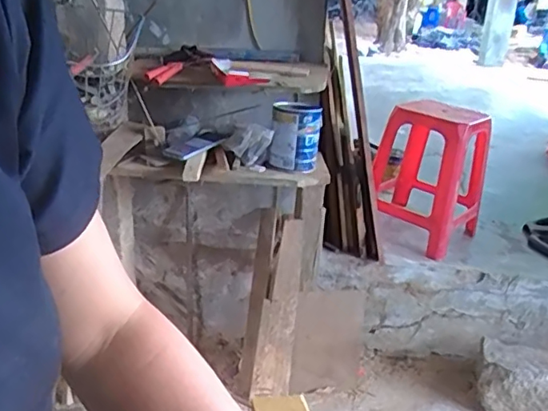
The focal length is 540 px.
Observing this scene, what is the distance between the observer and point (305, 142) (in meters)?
1.371

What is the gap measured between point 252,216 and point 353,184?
0.346m

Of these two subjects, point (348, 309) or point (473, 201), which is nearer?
point (348, 309)

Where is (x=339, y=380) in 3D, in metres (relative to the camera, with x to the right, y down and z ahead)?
(0.197, 0.525, 1.637)

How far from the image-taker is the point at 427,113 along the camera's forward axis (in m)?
1.731

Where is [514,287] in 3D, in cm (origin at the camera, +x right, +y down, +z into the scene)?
(77.3, 26.4, 175.6)

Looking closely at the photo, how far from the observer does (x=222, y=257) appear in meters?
1.777

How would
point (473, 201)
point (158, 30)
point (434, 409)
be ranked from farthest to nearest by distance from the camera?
point (473, 201)
point (434, 409)
point (158, 30)

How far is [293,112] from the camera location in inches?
55.36

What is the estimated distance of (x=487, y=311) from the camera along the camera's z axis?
1.794m

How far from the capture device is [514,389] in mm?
1605

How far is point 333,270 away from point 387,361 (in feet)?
1.259

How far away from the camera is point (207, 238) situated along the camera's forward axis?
5.929ft

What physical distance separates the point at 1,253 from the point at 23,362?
41mm

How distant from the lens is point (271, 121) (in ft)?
4.685

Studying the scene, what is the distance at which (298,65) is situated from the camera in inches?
57.07

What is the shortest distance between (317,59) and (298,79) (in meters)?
0.205

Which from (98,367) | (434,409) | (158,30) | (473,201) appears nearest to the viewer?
(98,367)

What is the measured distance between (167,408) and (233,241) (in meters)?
1.470

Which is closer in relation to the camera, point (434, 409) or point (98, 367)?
point (98, 367)

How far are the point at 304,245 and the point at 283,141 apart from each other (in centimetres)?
32.7

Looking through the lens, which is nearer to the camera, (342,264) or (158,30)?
(158,30)

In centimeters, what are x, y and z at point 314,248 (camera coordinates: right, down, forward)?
(11.4, 12.2, 155.3)
